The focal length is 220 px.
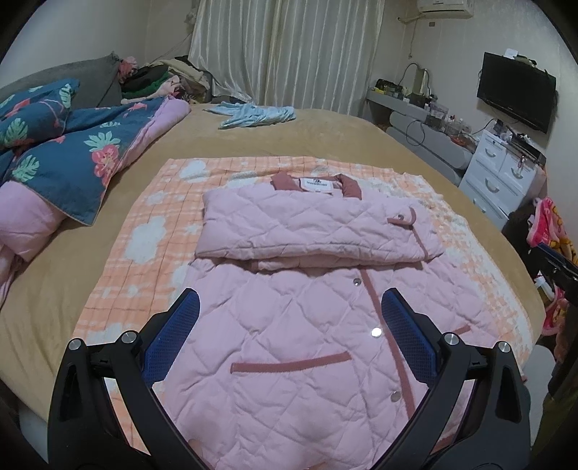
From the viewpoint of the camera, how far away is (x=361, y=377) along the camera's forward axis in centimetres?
21.8

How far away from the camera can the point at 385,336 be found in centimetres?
27.0

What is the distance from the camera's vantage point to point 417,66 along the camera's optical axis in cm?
189.4

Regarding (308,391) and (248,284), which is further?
(248,284)

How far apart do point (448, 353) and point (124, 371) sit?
108 mm

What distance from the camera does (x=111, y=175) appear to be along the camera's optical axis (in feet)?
1.624

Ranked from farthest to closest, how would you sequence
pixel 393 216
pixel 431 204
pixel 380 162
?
1. pixel 380 162
2. pixel 431 204
3. pixel 393 216

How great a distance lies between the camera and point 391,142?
1203mm

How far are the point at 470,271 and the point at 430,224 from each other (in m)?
0.169

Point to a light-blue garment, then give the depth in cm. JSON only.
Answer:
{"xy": [256, 114], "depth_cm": 110.6}

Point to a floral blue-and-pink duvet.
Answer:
(72, 155)

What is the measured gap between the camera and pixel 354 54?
2.072 metres

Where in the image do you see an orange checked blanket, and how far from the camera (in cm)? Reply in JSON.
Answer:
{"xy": [155, 224], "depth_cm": 44.2}

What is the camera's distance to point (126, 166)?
2.036ft

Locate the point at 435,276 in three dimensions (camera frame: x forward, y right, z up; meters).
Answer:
(0.375, 0.300, -0.094)

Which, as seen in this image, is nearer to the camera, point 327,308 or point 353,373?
point 353,373

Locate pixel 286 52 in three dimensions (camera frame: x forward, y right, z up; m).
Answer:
(2.026, -0.029, 2.100)

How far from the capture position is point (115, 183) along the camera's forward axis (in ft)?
1.817

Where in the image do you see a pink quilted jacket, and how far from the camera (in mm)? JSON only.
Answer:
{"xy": [289, 325], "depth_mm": 274}

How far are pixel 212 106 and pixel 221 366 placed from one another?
166.0cm

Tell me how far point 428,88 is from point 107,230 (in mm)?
3018
